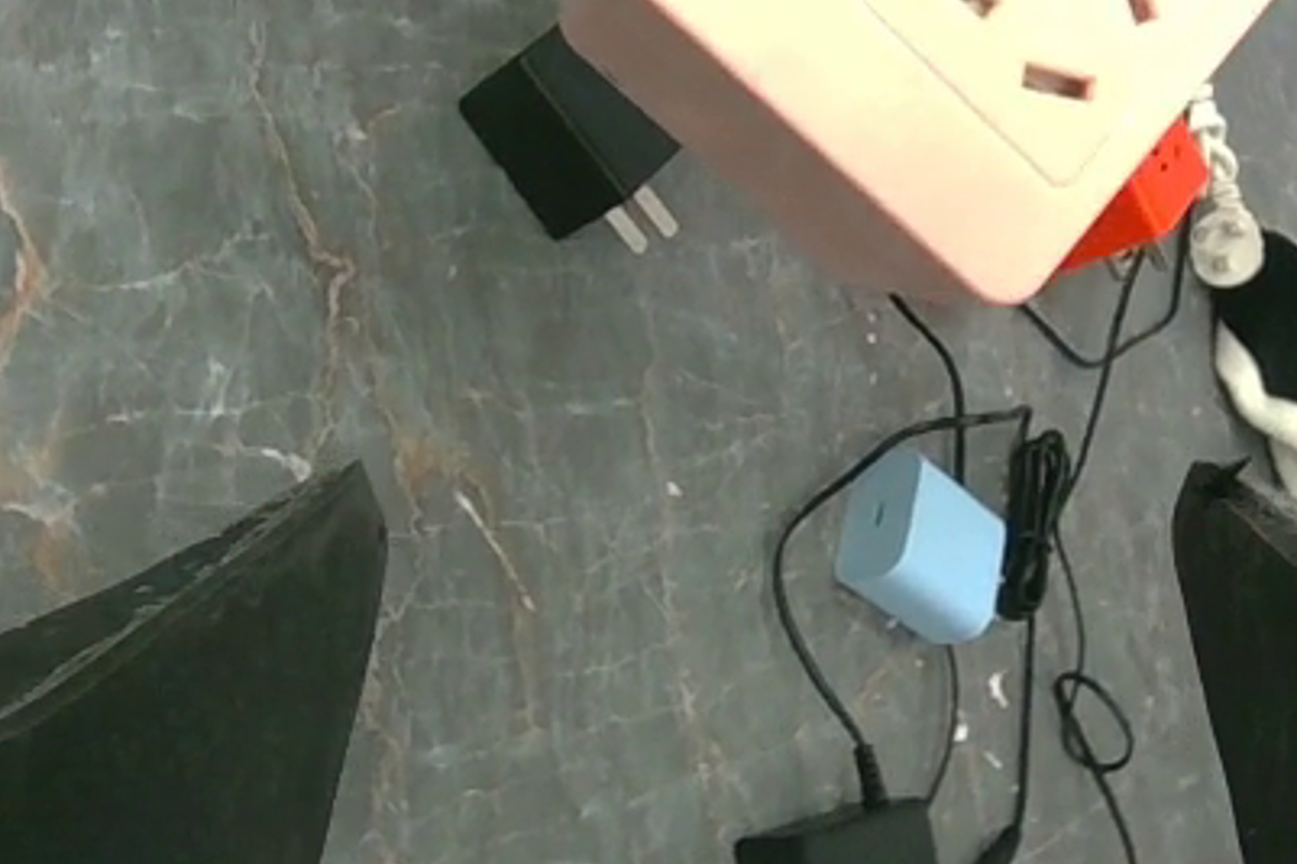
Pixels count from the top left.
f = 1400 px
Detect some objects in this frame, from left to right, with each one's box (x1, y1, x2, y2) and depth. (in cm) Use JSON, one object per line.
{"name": "black power adapter", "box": [459, 29, 679, 252], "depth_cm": 34.0}
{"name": "light blue cube", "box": [834, 447, 1006, 644], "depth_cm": 39.2}
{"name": "orange object", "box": [1054, 120, 1210, 278], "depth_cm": 49.3}
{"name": "white cable", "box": [1187, 84, 1265, 288], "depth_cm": 61.3}

